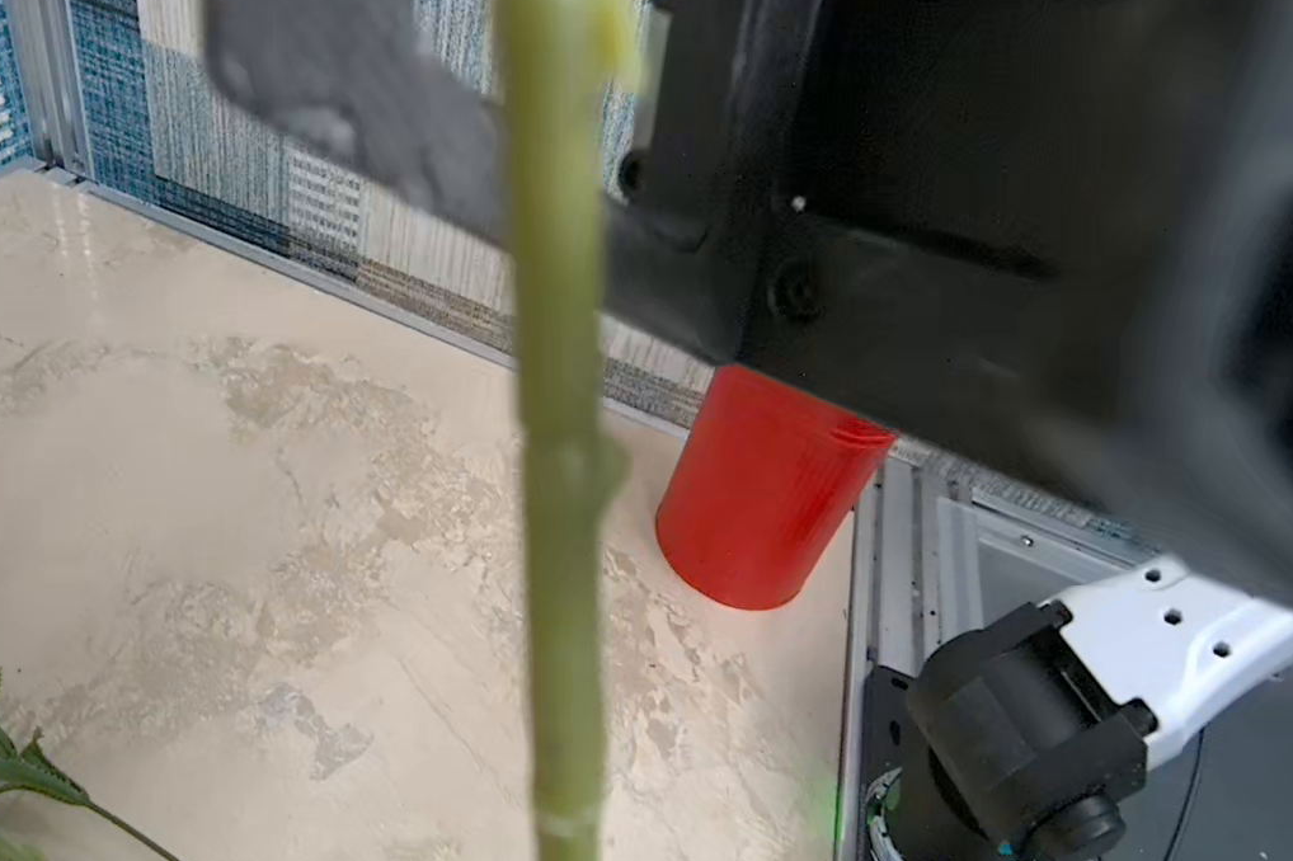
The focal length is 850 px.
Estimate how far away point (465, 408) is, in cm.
61.5
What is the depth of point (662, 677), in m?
0.491
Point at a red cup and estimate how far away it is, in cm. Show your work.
Location: (779, 460)
Edge pixels: (680, 461), (835, 529)
Apparent span = sqrt((835 - 680)**2 + (529 - 461)**2) = 169 px
True span ~ 9.7 cm
Distance = focal length * true span / apparent span = 850 * 9.7 / 169 = 48.8 cm
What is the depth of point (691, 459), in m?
0.518
